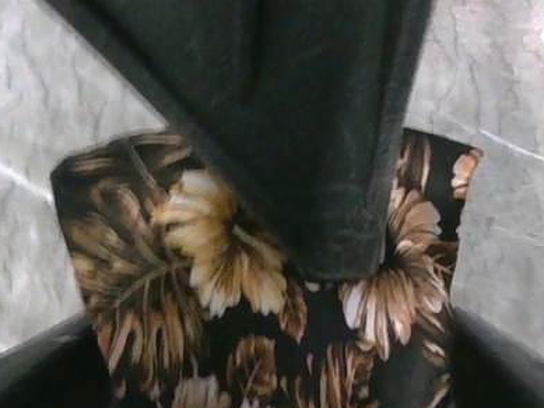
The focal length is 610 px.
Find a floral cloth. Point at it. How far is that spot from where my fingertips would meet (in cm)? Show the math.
Where the fingertips would meet: pixel (284, 320), depth ~ 14.9 cm
Floral cloth: pixel (256, 372), depth ~ 9.4 cm
Ahead = object depth - fingertip depth = 9.4 - 14.9 = -5.5 cm
Right of the fingertips ~ -0.2 cm
Down from the fingertips ~ 0.2 cm
Distance = sqrt(ahead**2 + right**2 + down**2) = sqrt((-5.5)**2 + (-0.2)**2 + 0.2**2) = 5.5 cm
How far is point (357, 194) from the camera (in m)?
0.093
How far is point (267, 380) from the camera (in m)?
0.094
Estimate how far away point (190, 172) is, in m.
0.092
